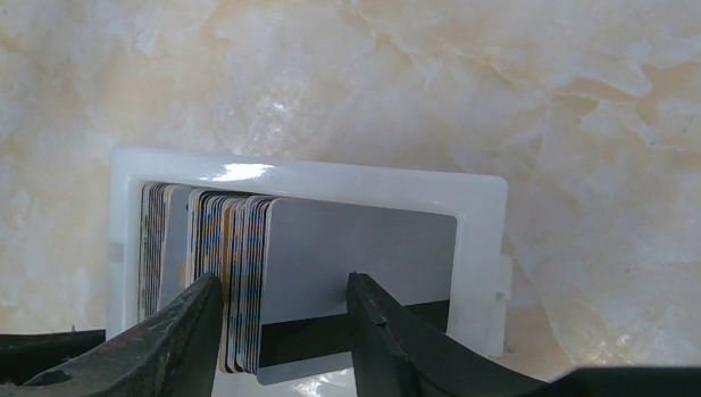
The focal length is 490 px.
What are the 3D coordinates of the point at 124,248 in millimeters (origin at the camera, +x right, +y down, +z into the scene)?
(-74, 16, 153)

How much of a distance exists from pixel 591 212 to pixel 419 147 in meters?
0.066

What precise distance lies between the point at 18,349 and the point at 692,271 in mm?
242

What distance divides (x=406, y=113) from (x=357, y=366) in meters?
0.111

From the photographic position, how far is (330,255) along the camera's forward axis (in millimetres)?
144

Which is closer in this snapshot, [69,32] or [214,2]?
[214,2]

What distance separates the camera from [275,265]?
135 millimetres

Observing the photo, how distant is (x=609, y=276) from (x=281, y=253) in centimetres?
12.2

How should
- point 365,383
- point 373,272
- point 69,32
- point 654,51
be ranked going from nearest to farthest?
1. point 365,383
2. point 373,272
3. point 654,51
4. point 69,32

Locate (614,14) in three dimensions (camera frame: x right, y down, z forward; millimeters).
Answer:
(90, -63, 179)

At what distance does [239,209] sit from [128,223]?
0.043m

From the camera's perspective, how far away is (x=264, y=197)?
0.139 meters

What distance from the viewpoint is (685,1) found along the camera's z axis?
0.173 meters

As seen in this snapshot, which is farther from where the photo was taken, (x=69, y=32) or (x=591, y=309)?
(x=69, y=32)

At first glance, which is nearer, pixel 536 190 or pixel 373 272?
pixel 373 272

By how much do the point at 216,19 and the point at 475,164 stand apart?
134mm

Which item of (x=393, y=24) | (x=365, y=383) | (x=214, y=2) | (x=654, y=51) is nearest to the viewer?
(x=365, y=383)

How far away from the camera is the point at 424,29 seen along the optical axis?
7.80 inches

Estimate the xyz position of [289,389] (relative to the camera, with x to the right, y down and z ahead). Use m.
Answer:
(-0.029, 0.089, 0.225)

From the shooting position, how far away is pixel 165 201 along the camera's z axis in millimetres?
148

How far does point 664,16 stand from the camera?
6.89 inches

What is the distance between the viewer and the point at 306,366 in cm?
14.7

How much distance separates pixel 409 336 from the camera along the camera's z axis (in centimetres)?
9.5
